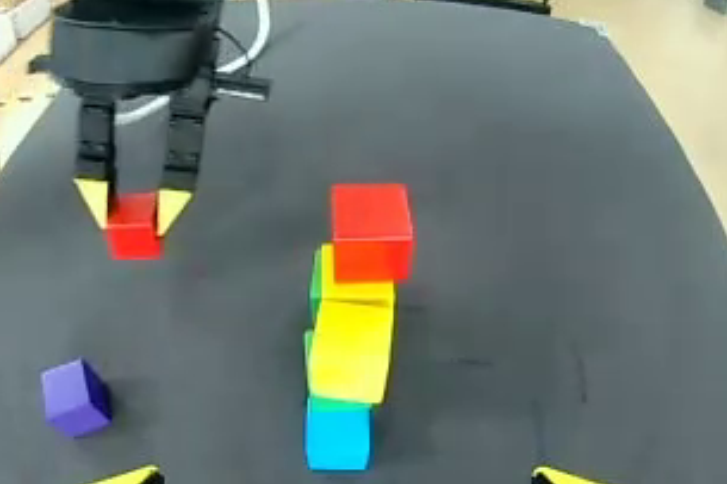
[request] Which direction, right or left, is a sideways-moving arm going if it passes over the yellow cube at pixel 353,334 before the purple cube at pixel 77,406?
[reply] left
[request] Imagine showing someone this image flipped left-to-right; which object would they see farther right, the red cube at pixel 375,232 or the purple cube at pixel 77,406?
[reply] the purple cube
